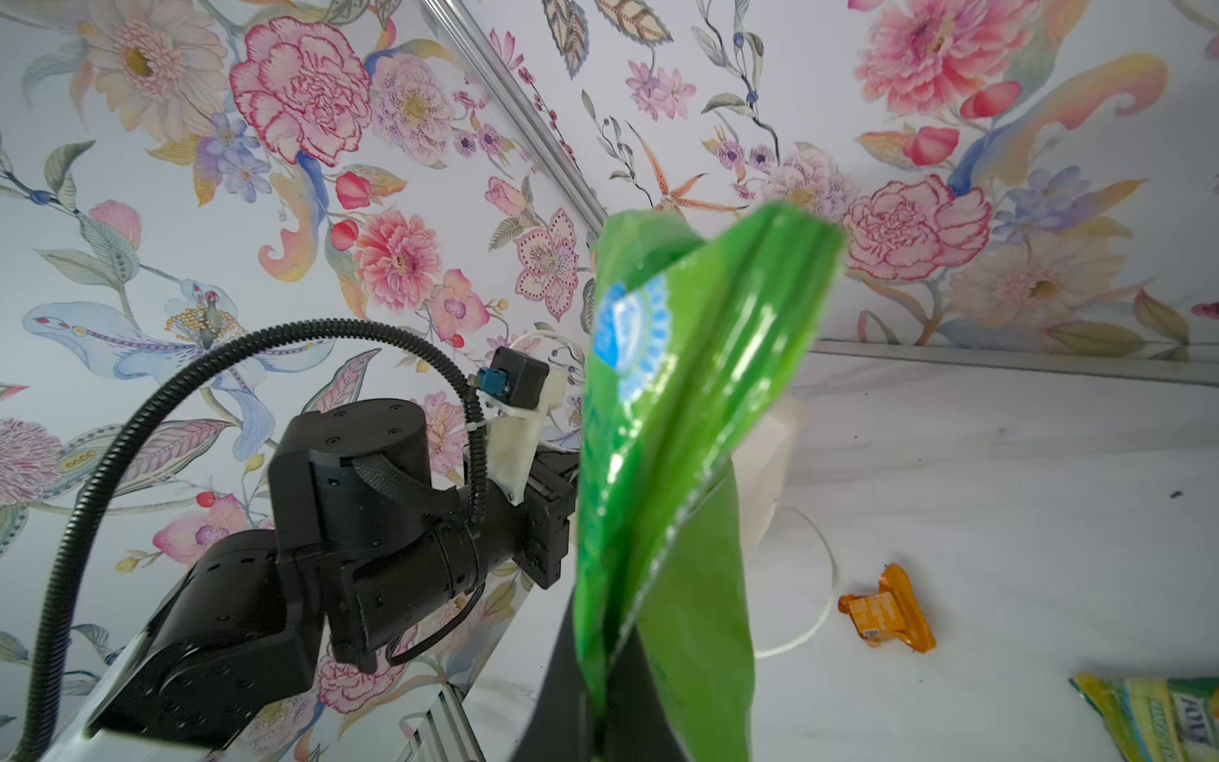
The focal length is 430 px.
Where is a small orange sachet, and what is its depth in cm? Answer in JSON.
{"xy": [886, 614], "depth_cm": 40.1}
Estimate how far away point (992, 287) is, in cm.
46.7
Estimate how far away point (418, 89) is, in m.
0.616
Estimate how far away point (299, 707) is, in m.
0.598
